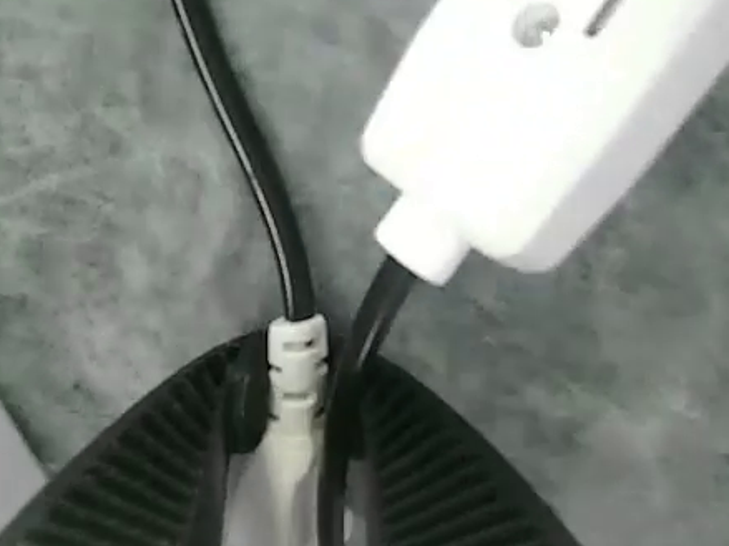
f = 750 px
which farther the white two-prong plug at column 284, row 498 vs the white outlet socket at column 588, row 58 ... the white two-prong plug
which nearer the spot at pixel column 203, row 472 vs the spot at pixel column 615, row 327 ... the spot at pixel column 203, row 472
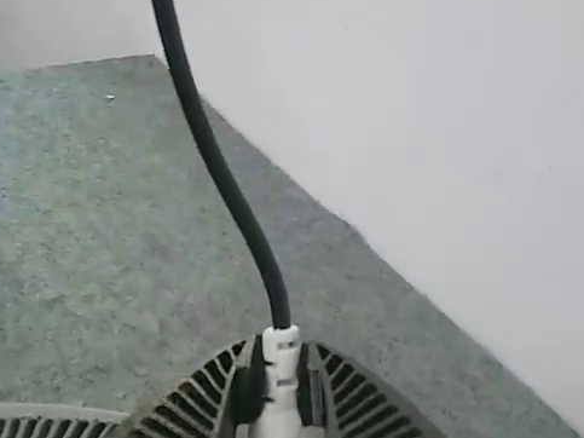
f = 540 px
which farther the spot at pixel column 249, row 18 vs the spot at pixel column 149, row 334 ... the spot at pixel column 249, row 18
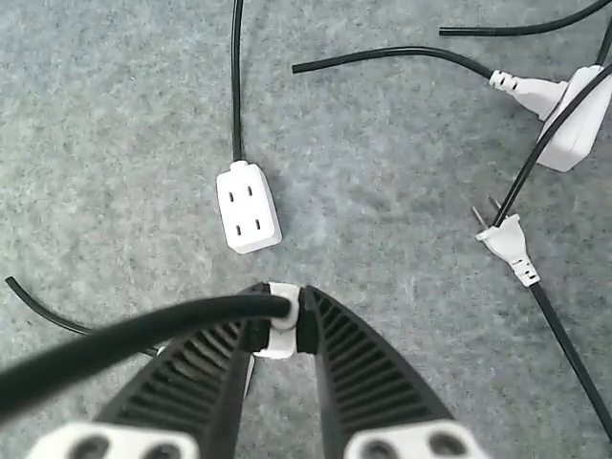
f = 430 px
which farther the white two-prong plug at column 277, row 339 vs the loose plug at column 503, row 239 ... the loose plug
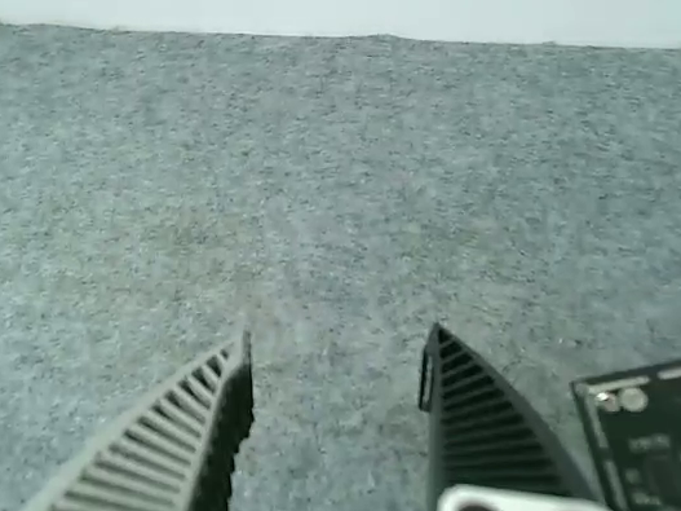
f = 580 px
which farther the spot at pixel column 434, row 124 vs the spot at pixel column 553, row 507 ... the spot at pixel column 434, row 124
